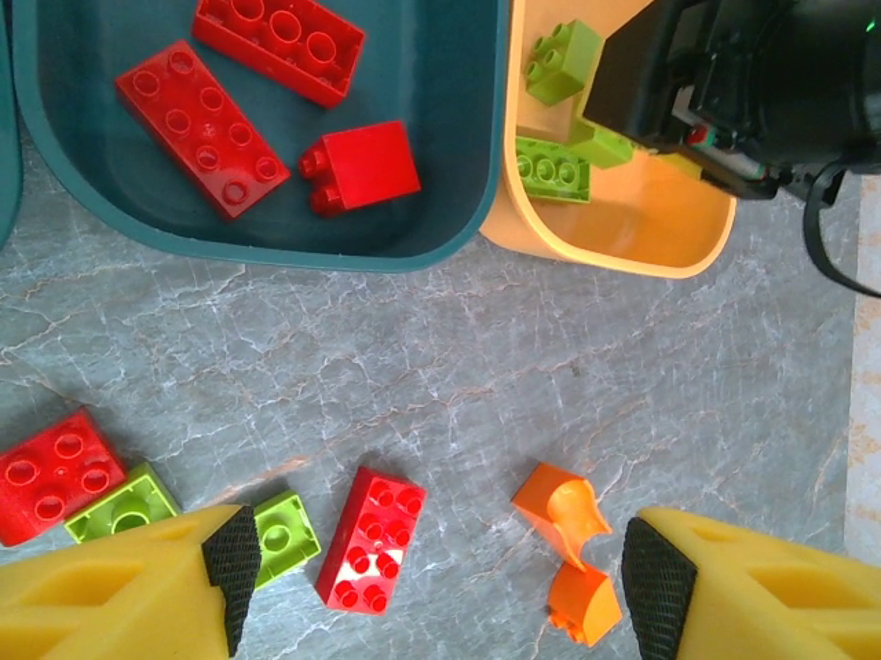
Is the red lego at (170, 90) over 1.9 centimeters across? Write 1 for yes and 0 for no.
1
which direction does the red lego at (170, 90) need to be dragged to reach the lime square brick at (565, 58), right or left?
right
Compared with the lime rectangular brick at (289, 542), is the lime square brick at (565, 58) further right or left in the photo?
right
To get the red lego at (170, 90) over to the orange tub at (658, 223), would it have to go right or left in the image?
right
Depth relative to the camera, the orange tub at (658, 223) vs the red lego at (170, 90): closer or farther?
farther
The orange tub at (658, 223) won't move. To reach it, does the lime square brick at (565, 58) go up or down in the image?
down
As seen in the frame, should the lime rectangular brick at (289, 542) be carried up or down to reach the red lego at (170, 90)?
up
